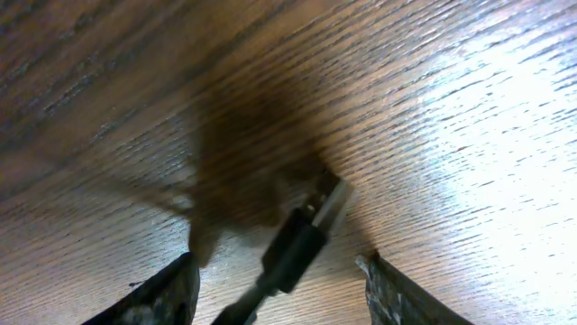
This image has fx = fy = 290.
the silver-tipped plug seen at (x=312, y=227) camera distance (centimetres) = 7
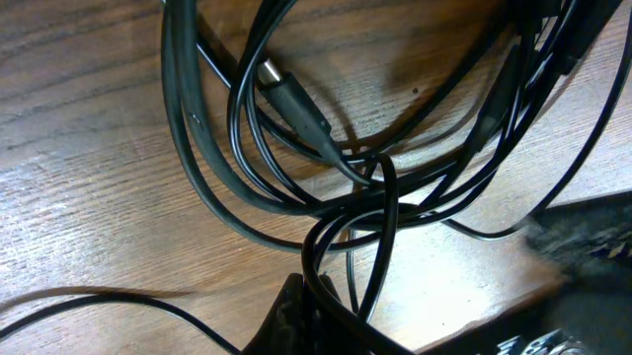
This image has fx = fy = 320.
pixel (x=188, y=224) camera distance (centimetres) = 12
